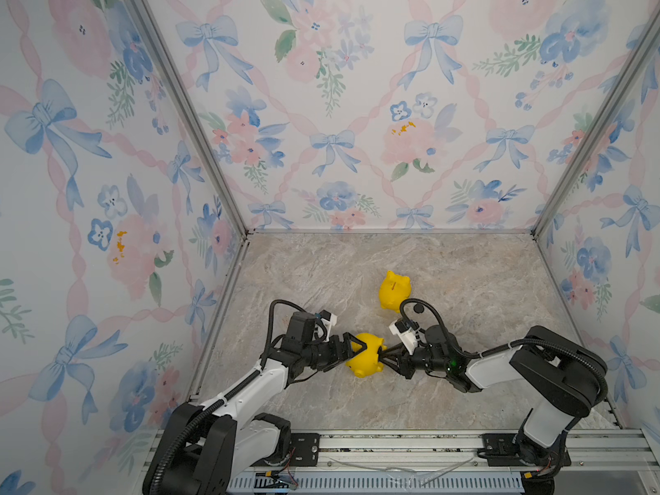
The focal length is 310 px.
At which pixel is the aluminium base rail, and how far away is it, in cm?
(385, 456), 75.2 cm
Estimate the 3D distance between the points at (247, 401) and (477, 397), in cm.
61.6
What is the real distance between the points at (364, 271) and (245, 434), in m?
0.647
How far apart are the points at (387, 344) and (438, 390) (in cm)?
19.0
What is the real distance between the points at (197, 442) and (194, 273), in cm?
59.2
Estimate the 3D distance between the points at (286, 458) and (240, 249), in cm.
79.2
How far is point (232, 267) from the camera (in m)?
1.187
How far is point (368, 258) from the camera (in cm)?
115.4
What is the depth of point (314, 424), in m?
0.800
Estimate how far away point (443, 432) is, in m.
0.796
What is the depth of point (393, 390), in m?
0.855
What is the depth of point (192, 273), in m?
0.925
